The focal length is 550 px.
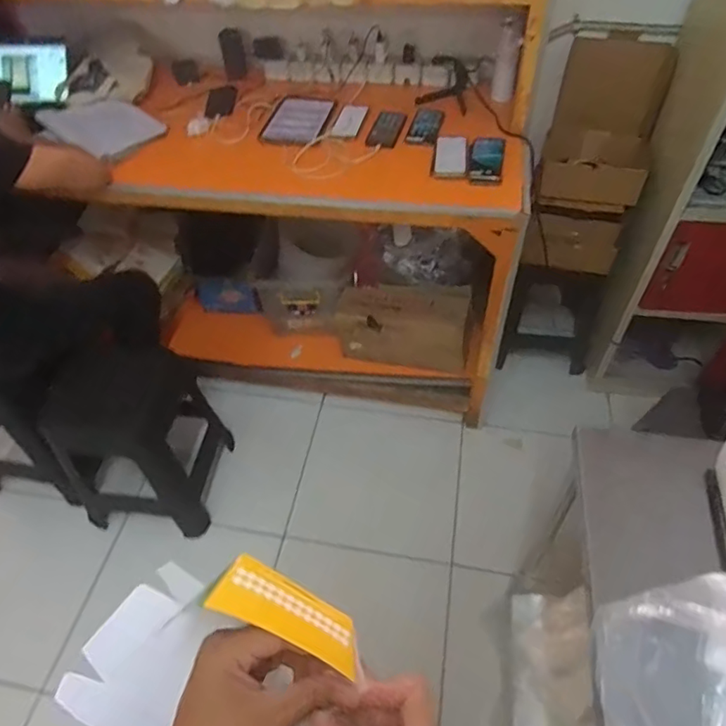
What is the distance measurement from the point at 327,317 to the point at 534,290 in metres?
0.76

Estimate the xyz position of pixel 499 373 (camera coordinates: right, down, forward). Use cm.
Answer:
(54.2, 4.4, 217.5)

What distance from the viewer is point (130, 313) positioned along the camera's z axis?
1581mm

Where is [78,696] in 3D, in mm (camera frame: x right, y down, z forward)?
(-241, 282, 462)

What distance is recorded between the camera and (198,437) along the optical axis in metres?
1.69

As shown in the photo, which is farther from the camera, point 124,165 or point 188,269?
point 188,269

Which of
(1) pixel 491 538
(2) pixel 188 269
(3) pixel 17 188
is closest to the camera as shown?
(3) pixel 17 188

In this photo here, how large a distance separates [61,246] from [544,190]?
1576mm

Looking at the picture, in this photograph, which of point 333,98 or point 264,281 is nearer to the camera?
point 333,98

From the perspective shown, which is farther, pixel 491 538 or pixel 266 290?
pixel 266 290

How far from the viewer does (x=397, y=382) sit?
6.041 ft

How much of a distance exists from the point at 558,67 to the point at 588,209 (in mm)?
400

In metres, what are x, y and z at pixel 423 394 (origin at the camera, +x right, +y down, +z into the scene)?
(0.200, 0.104, 1.814)

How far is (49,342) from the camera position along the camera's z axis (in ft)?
5.09

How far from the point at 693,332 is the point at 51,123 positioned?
1.98 m

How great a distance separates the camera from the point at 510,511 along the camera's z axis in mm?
1522

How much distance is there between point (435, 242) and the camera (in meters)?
1.59

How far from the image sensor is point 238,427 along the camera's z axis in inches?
74.07

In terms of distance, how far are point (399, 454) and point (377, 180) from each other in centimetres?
91.5

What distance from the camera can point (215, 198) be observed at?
126.7 cm

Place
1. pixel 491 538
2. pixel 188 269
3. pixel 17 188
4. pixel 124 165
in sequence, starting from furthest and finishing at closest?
pixel 188 269 > pixel 491 538 > pixel 124 165 > pixel 17 188

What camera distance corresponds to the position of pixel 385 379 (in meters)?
1.85

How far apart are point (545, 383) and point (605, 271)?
1.918 ft
